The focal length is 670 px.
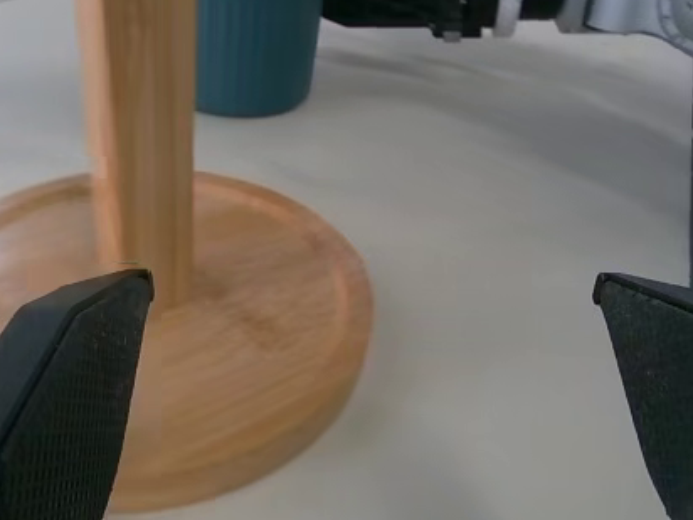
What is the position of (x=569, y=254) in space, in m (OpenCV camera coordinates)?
(0.084, -0.002, 0.256)

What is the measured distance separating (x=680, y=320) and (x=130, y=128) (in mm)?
115

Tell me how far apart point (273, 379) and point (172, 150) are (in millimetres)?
61

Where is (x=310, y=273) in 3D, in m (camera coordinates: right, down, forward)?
(-0.011, 0.004, 0.202)

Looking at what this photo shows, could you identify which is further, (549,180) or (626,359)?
(549,180)

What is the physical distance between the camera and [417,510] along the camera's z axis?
15.6cm

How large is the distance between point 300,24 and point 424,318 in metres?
0.159

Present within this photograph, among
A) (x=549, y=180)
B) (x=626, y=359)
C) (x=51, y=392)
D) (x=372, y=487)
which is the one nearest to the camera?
(x=51, y=392)

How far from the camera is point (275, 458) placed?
15.8cm

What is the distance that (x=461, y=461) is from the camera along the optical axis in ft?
0.556

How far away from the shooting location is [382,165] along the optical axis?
11.40 inches

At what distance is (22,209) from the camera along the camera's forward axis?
0.211 metres

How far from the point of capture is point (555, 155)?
32.4 cm

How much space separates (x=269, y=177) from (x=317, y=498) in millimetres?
146

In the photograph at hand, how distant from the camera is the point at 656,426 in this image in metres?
0.089

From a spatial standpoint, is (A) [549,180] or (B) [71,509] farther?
(A) [549,180]

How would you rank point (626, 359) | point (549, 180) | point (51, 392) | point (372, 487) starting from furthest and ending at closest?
point (549, 180) > point (372, 487) > point (626, 359) > point (51, 392)

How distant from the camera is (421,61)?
0.403 meters

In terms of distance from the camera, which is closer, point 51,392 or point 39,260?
point 51,392

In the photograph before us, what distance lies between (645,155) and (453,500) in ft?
0.808

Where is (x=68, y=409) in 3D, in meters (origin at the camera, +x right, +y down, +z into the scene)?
(-0.030, 0.016, 0.071)

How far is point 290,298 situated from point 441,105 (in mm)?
196

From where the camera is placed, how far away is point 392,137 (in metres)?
0.314
